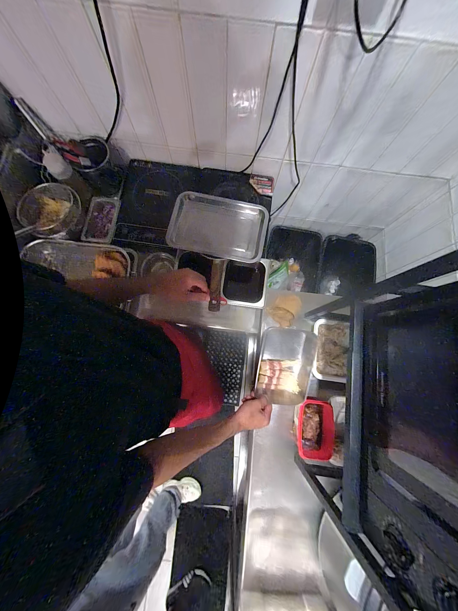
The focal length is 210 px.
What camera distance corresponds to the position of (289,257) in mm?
1325

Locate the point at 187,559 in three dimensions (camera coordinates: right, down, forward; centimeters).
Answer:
(-27.8, 171.4, 139.3)

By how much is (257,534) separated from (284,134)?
1.35 meters

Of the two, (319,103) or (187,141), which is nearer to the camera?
(319,103)

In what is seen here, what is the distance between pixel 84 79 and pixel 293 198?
81.0 cm

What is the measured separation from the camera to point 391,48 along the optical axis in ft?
1.41

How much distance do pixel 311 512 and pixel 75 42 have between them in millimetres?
1526

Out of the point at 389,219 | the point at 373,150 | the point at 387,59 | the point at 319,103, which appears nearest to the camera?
the point at 387,59

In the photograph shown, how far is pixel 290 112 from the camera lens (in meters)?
0.59

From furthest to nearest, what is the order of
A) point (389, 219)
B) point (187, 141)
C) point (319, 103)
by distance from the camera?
point (389, 219), point (187, 141), point (319, 103)

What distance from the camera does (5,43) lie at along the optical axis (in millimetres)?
582

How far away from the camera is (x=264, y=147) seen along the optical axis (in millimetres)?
700

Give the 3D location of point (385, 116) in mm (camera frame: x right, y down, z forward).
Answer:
(431, -520, 568)

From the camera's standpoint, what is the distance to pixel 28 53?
593 mm

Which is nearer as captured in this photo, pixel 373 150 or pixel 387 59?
pixel 387 59

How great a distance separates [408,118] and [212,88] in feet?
1.79

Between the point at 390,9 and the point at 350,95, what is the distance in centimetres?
14.3

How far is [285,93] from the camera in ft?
1.79

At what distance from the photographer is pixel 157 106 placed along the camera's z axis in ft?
2.16

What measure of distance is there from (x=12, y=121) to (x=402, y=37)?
1093mm

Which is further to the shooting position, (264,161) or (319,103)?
(264,161)

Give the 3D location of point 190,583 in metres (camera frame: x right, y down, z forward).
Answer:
(-0.244, 1.740, 1.294)

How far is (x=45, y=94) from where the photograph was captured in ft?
2.23
